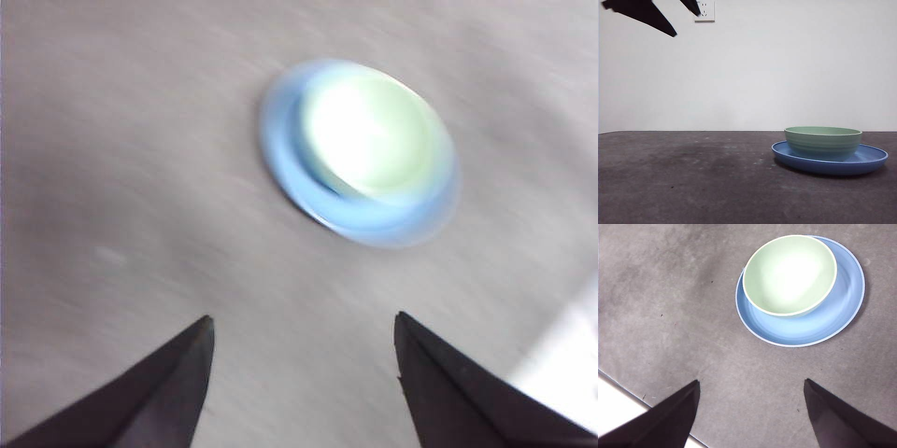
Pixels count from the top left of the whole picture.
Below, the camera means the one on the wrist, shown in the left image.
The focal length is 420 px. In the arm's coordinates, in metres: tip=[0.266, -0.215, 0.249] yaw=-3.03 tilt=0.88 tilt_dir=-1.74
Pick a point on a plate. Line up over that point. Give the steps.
Plate: pixel (285, 174)
Going straight down, the gripper lands at: (211, 398)
Error right in the picture ≈ 0.043 m
Error up in the picture ≈ 0.188 m
Picture right, in the arm's axes = (cos(yaw), sin(yaw)) = (cos(-3.03), sin(-3.03)) = (-0.994, -0.111)
Picture up, in the arm's axes = (-sin(yaw), cos(yaw)) = (0.111, -0.994)
Move = error right × picture right + error up × picture up = 0.043 × (-0.994, -0.111) + 0.188 × (0.111, -0.994) = (-0.022, -0.192) m
Target = tip + move = (0.266, -0.215) + (-0.022, -0.192) = (0.244, -0.407) m
Length of the move = √((-0.022)² + (-0.192)²) = 0.193 m
Lined up to begin with (within 0.02 m)? 0.193 ≥ 0.02, so no
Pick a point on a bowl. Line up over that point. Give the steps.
Bowl: pixel (369, 136)
Going straight down, the gripper lands at: (211, 398)
Error right in the picture ≈ 0.137 m
Error up in the picture ≈ 0.261 m
Picture right, in the arm's axes = (cos(yaw), sin(yaw)) = (cos(-3.03), sin(-3.03)) = (-0.994, -0.111)
Picture up, in the arm's axes = (-sin(yaw), cos(yaw)) = (0.111, -0.994)
Move = error right × picture right + error up × picture up = 0.137 × (-0.994, -0.111) + 0.261 × (0.111, -0.994) = (-0.107, -0.275) m
Target = tip + move = (0.266, -0.215) + (-0.107, -0.275) = (0.159, -0.490) m
Length of the move = √((-0.107)² + (-0.275)²) = 0.295 m
Lined up to begin with (within 0.02 m)? 0.295 ≥ 0.02, so no
